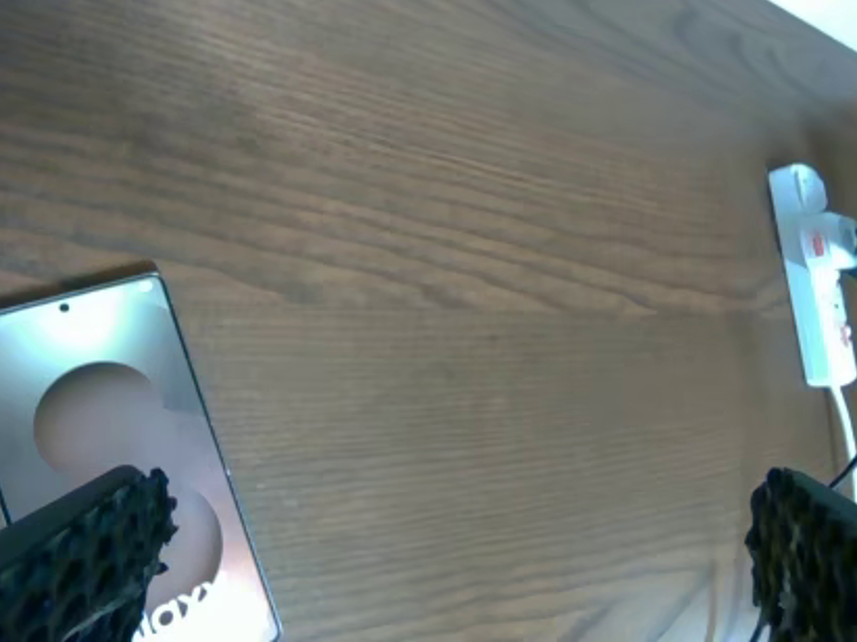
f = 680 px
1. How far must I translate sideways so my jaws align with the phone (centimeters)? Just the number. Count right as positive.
-14.7
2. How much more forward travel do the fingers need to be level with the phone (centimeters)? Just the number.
14.1
